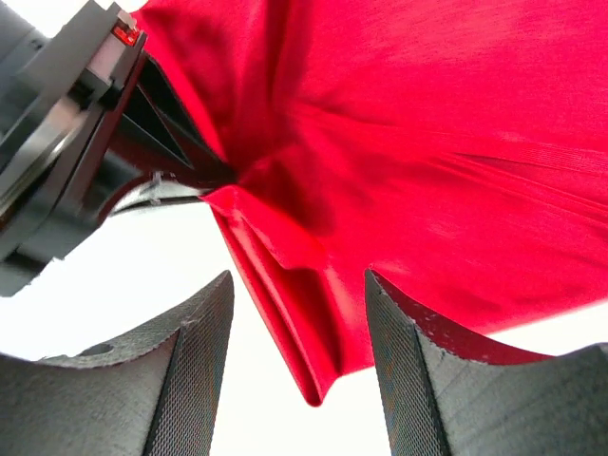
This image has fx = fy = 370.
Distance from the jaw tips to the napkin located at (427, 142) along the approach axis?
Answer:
About 5.3 centimeters along the axis.
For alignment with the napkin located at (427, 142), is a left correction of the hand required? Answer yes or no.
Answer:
No.
